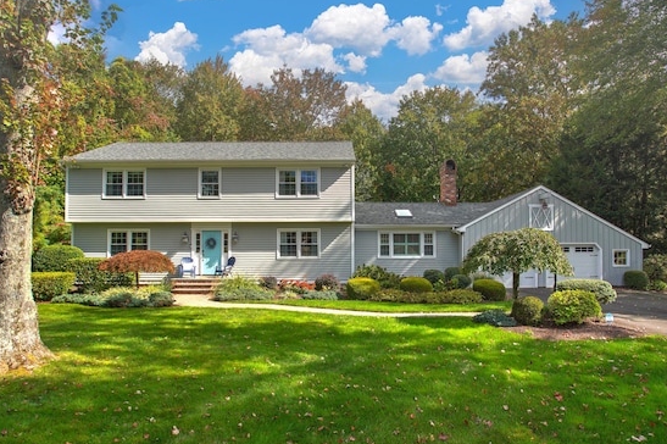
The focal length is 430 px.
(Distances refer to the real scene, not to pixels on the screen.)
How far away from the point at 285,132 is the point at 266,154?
17.1 metres

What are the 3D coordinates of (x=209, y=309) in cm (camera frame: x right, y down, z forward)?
(-358, 253, 1269)

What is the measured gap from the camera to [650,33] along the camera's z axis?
54.8ft

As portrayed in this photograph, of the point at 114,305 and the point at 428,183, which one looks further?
the point at 428,183

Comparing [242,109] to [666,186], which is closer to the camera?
[666,186]

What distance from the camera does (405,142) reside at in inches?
1312

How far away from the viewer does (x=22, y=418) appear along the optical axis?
4727 mm

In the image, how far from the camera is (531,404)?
5156mm

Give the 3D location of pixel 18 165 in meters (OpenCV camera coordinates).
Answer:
(-4.31, -0.77, 6.22)

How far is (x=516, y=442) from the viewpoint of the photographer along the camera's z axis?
14.0ft

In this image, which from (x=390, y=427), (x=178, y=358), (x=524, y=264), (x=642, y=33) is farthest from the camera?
(x=642, y=33)

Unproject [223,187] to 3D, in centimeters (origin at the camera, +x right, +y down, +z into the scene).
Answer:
(-477, -151, 1931)

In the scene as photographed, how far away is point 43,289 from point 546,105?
31.2 m

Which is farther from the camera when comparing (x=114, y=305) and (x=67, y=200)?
(x=67, y=200)

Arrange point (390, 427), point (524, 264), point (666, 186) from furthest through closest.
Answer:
point (666, 186) > point (524, 264) > point (390, 427)

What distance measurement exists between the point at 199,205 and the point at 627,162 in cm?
2292

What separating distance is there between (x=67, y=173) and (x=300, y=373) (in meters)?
17.5

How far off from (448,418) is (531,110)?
30421mm

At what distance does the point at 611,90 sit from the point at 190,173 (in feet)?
61.5

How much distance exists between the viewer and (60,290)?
15.2 m

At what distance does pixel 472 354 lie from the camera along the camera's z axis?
7308 millimetres

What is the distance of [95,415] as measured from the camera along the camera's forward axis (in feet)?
15.9

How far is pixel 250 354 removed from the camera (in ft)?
24.3
